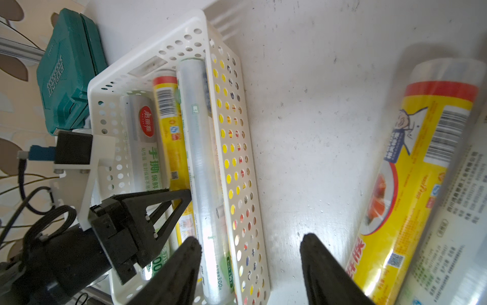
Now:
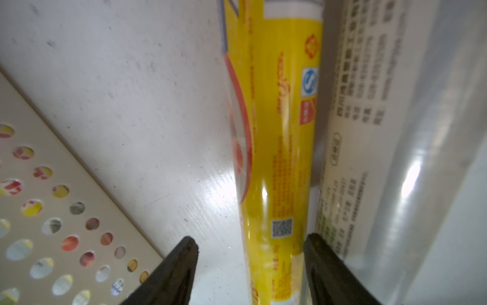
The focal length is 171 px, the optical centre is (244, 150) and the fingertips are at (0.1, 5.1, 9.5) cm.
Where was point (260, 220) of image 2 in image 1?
[380, 249]
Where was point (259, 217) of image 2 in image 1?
[381, 247]
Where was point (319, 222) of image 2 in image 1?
[416, 272]
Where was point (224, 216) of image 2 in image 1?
[328, 244]
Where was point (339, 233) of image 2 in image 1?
[435, 280]
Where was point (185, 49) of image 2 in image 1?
[350, 143]
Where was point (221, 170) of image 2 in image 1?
[341, 212]
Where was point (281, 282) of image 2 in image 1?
[379, 301]
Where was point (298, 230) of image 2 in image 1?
[403, 268]
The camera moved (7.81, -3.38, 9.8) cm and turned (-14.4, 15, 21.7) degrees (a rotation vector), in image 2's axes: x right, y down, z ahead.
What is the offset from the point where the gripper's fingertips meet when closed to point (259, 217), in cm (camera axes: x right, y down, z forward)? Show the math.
Match in image 1: (381, 247)
Lens distortion: small
With the camera's turn undone = (381, 247) rotated by (14.4, -15, -21.7) degrees = (326, 150)
Parallax in x = 326 - 259 = 67 px
Pixels from centre = 326 - 244 = 82 px
Depth = (focal length * move right - pixels from centre * move ahead) / parallax = (171 * 7.81 - 82 * 9.8) / 67 = (1335.51 - 803.6) / 67 = 531.91 / 67 = 7.9 cm
Right of the camera: about 0.7 cm
Down from the camera: about 2.9 cm
Offset = (right, down, depth) - fingertips = (0.7, 2.9, 7.9) - (0.1, 5.1, 9.5) = (0.6, -2.2, -1.6) cm
Would the fingertips close on that exact spot? no
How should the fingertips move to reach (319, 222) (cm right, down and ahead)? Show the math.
Match in image 1: (416, 272)
Lens distortion: small, but non-square pixels can throw off triangulation
Depth: about 9.3 cm
Right of the camera: about 4.0 cm
Down from the camera: about 3.7 cm
Offset = (right, down, depth) - fingertips = (4.0, 3.7, 9.3) - (0.1, 5.1, 9.5) = (3.9, -1.4, -0.2) cm
Would the fingertips close on that exact spot? maybe
